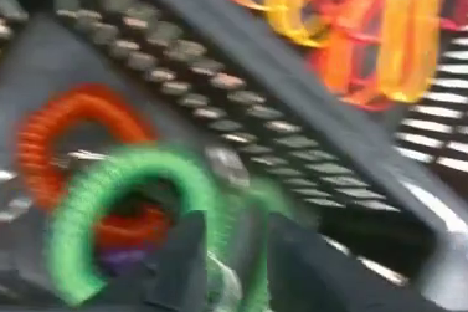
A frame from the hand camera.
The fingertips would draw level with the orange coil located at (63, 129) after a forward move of 1.2 inches.
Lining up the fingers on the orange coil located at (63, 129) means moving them 2.2 inches left and 0.7 inches up.
